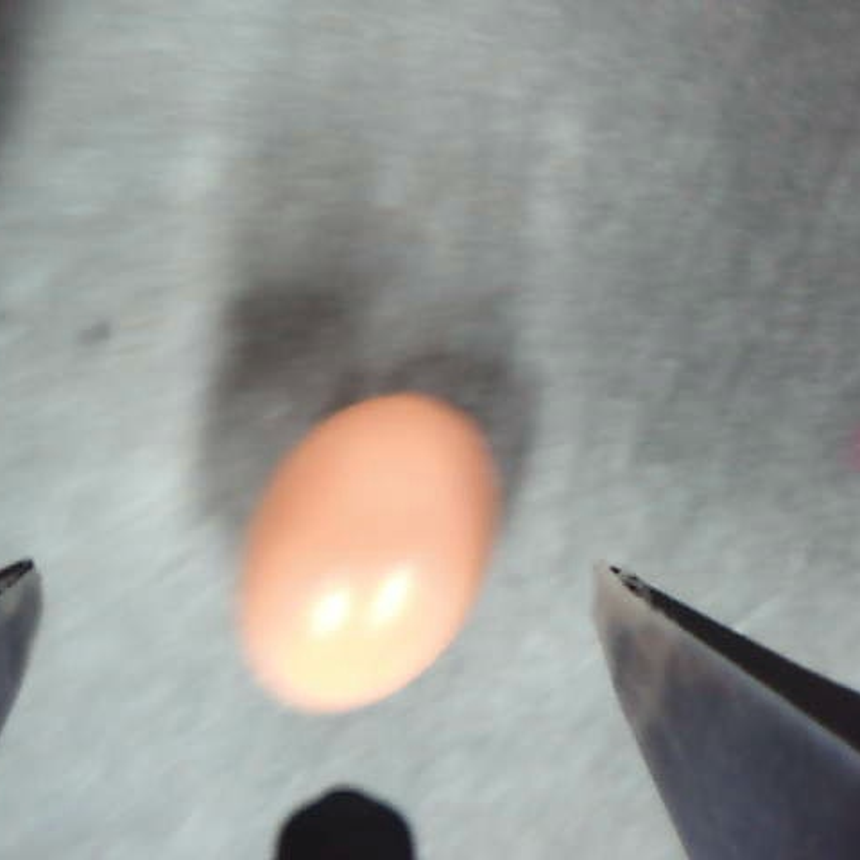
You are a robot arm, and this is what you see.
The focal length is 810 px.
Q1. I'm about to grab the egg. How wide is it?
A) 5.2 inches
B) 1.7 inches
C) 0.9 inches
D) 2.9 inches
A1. B

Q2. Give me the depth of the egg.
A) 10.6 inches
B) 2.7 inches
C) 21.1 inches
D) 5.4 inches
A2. D

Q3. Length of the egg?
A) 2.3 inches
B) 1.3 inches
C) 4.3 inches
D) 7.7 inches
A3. A

